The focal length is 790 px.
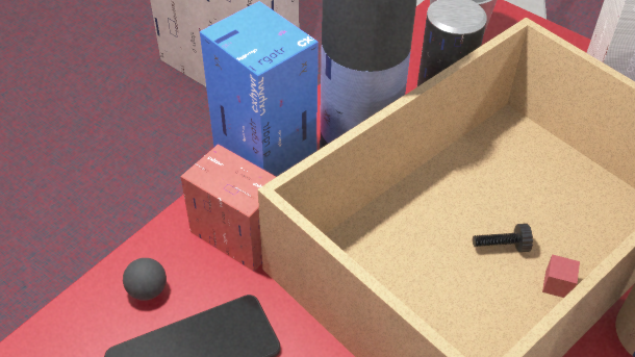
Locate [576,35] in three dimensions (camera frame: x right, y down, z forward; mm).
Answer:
(343, -190, 1042)

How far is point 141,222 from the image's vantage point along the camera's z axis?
2.023 m

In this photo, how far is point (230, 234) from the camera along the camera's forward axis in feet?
2.505

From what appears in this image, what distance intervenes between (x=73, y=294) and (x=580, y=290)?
1.519 ft

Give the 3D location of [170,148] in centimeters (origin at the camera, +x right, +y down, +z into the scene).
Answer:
(-40.1, -8.2, 219.6)

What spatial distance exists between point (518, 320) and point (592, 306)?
3.25 inches

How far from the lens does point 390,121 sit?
770mm

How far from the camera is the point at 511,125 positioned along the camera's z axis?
0.921 metres

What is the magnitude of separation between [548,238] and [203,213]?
35.1cm

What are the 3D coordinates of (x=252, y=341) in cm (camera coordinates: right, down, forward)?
(-5.9, 14.8, 72.1)

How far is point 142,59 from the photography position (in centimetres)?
244.3

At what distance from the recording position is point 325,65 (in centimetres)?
77.7

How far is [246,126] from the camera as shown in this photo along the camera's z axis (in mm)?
743

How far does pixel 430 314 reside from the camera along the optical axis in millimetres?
747

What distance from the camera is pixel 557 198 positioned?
847 millimetres
